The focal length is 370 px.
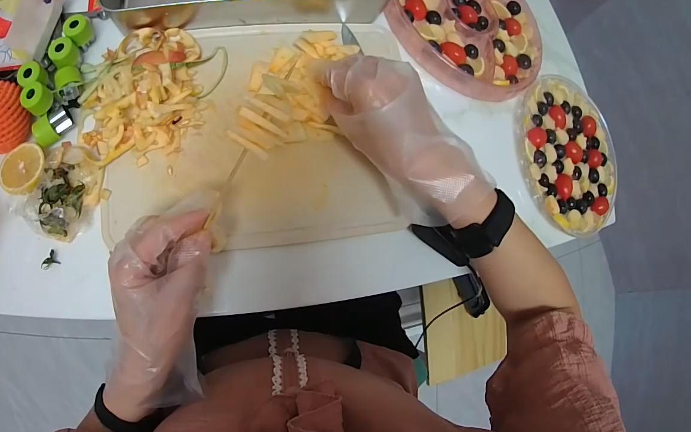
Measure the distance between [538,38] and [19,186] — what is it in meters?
0.682

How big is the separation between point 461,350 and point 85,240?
694 mm

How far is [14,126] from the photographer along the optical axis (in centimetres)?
24.4

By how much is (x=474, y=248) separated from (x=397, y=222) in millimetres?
87

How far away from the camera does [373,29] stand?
0.392 meters

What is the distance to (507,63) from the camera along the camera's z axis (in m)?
0.441

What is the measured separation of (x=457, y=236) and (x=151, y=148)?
301 mm

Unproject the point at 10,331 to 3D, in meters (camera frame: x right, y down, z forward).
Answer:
(-1.029, 0.429, 0.774)

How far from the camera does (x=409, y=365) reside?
45.7 centimetres

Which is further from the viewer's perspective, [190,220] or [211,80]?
[211,80]

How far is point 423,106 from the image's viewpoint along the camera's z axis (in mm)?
299

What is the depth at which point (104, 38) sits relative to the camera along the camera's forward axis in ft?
1.046

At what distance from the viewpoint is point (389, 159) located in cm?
29.3

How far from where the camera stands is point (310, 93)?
0.350 m

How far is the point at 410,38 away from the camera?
1.303ft

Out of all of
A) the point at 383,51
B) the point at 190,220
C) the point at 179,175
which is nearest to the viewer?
the point at 190,220

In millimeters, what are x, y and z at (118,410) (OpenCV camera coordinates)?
(-175, 171, 233)

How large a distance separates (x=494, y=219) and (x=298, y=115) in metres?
0.210

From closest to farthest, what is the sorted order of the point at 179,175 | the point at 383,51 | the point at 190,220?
1. the point at 190,220
2. the point at 179,175
3. the point at 383,51

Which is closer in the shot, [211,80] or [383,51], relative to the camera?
[211,80]

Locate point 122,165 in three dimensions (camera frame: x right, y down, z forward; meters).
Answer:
(-0.216, -0.046, 0.309)

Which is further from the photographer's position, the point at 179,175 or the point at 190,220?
the point at 179,175

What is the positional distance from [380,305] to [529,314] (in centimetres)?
25.4
